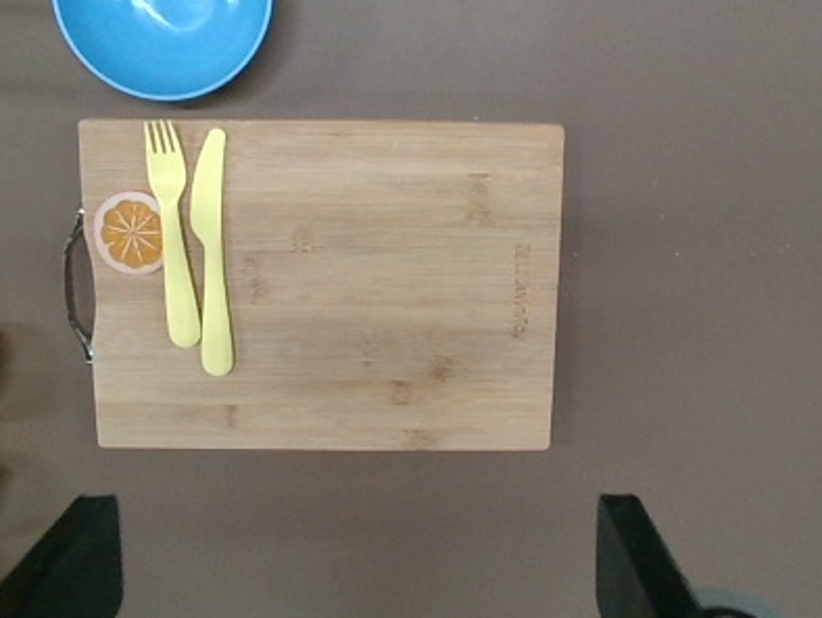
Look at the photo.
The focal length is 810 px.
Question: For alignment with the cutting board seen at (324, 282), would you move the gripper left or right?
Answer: left

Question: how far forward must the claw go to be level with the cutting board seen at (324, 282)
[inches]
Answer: ~15.8 inches

